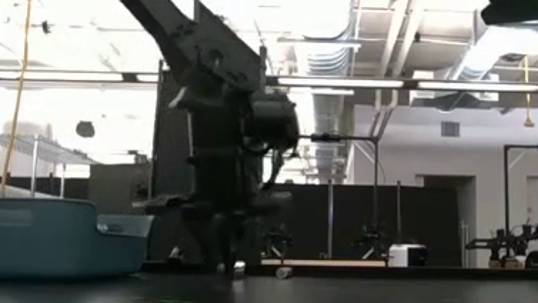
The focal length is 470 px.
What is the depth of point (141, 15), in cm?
51.9
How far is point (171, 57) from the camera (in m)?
0.541
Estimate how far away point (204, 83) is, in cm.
53.5
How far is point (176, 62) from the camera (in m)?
0.541
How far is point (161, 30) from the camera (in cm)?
52.2
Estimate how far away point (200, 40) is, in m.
0.533
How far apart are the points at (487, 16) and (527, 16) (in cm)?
2.9
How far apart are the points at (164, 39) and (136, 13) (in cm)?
4.3
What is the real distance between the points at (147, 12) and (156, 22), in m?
0.013
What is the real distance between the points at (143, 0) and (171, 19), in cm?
3.3
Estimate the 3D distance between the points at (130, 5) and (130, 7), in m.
0.005
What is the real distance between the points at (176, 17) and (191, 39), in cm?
3.3
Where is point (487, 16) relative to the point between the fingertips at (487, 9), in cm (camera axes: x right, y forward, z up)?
0.5, 1.4, 0.1
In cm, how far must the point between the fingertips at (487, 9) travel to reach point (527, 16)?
3.6
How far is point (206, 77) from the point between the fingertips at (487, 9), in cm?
32.7
